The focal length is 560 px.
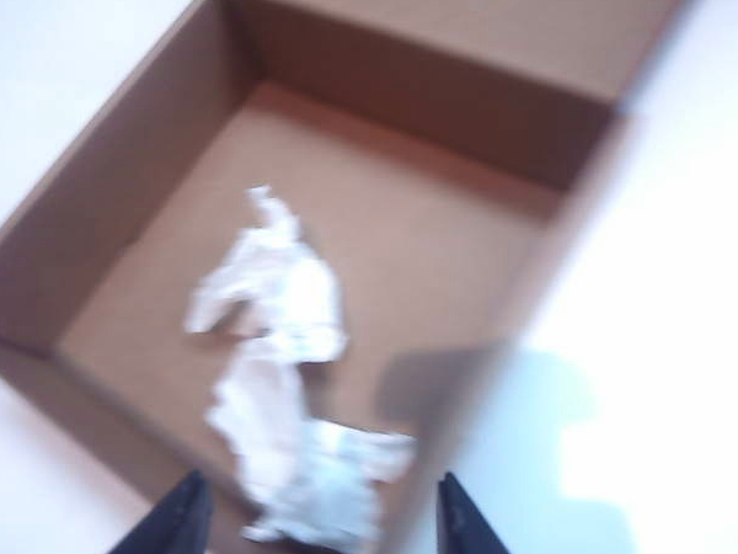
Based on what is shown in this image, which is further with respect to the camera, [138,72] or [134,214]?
[134,214]

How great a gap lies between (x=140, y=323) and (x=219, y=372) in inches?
2.02

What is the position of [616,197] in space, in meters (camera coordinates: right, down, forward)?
(0.105, -0.034, 0.236)

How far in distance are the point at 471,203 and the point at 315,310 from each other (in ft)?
0.283

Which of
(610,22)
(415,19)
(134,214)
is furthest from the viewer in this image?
(134,214)

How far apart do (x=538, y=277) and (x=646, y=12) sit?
0.103 meters

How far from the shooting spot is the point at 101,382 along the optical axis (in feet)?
0.861

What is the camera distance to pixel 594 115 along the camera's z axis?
194 mm

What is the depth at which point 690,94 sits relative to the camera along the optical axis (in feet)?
0.803

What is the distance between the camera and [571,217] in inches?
9.32

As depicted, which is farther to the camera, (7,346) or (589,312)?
(7,346)

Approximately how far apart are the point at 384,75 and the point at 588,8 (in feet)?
0.277

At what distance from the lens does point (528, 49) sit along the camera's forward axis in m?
0.202

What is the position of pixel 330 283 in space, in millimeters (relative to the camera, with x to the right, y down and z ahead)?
(-17, 3, 241)

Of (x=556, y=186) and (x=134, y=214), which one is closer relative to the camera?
(x=556, y=186)

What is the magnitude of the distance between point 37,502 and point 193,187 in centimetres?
16.2

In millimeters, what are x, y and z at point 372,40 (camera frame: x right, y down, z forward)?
(1, -97, 229)

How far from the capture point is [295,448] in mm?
203

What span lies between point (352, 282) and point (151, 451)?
0.107 m

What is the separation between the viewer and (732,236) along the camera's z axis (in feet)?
0.718

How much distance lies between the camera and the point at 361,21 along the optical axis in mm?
227

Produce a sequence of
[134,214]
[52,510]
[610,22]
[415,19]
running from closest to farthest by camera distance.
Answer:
[610,22], [415,19], [52,510], [134,214]

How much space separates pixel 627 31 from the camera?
0.637 feet
